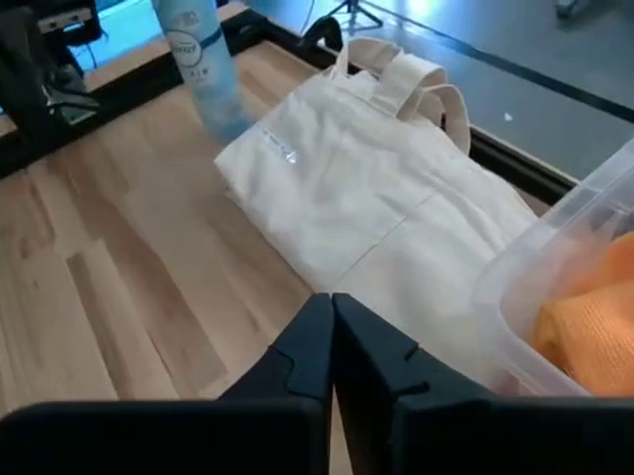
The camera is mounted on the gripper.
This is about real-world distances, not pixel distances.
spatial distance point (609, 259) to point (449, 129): 9 in
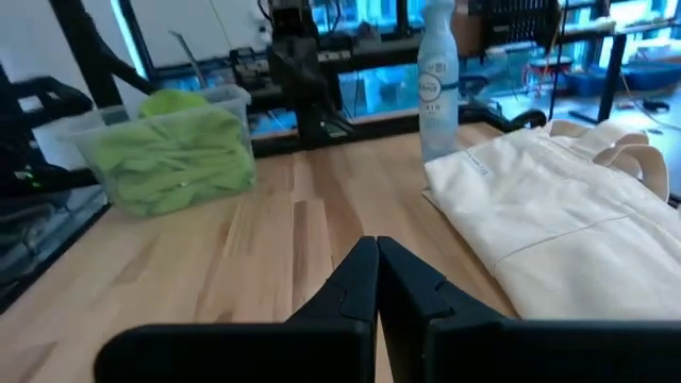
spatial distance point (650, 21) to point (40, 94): 141 in
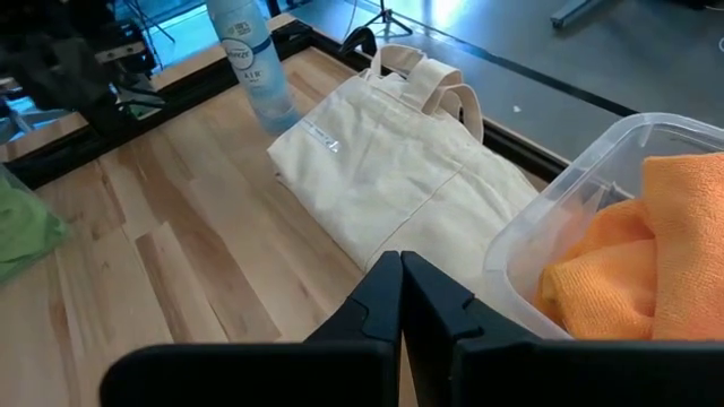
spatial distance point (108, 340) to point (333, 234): 10 in
